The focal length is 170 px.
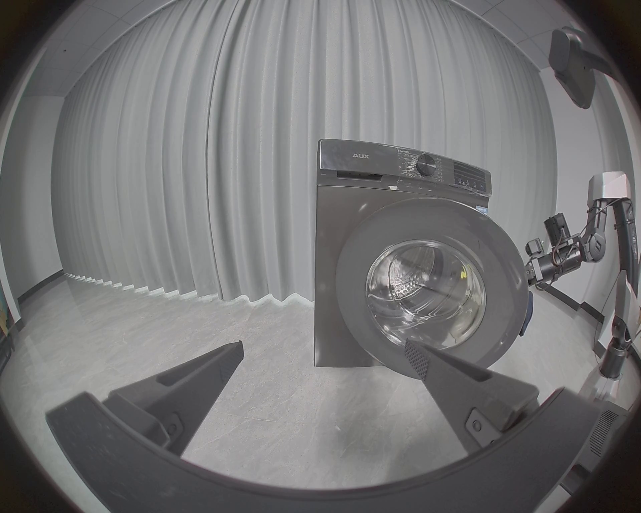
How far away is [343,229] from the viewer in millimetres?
480

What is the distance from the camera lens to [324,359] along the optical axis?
25.63 inches

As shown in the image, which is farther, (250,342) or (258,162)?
(258,162)

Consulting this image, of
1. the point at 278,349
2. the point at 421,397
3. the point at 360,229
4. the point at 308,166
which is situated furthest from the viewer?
the point at 308,166

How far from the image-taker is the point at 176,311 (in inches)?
37.10

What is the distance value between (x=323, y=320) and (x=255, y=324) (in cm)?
55.1

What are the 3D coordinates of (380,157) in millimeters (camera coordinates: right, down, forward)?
(159, -262, 409)

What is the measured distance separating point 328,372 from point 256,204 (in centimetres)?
96.0

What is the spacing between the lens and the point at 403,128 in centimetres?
82.2

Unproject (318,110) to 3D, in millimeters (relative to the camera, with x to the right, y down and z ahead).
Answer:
(-8, -807, 787)

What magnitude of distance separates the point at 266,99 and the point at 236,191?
22.31 inches

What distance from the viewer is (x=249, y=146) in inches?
33.42

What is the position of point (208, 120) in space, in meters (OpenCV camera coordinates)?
(-0.644, -0.791, 0.736)

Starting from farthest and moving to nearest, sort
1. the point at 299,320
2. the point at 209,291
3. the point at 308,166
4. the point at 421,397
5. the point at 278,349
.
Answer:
the point at 209,291 > the point at 299,320 > the point at 308,166 > the point at 278,349 > the point at 421,397

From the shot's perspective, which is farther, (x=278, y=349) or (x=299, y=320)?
(x=299, y=320)

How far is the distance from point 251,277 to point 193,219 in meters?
0.534

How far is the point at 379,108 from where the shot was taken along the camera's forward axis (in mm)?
768

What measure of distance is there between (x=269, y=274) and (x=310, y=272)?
0.891 feet

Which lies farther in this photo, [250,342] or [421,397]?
[250,342]

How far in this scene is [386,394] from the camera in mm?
551

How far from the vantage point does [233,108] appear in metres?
0.749

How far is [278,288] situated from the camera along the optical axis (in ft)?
3.637

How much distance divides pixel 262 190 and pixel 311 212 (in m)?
0.315
